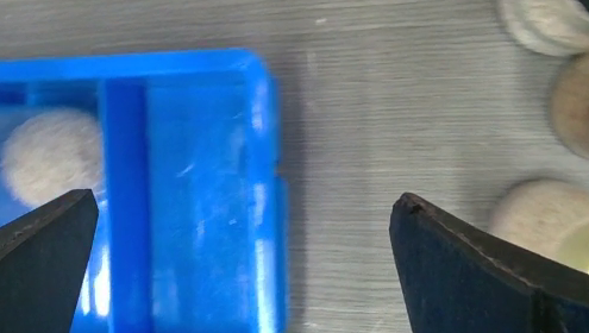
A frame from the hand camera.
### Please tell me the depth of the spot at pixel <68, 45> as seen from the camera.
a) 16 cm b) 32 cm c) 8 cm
b)

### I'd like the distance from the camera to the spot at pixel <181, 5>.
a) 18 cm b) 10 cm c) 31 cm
c)

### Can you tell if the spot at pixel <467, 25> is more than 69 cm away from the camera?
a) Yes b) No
b)

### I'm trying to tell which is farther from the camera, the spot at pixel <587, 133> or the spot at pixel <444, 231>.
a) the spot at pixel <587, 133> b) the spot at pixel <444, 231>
a)

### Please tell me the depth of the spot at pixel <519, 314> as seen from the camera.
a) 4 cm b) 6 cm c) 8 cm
c)

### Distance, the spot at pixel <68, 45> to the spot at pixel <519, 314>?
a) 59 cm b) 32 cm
b)

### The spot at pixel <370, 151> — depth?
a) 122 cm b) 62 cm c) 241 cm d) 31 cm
d)

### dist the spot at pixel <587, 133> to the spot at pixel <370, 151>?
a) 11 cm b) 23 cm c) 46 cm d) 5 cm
a)

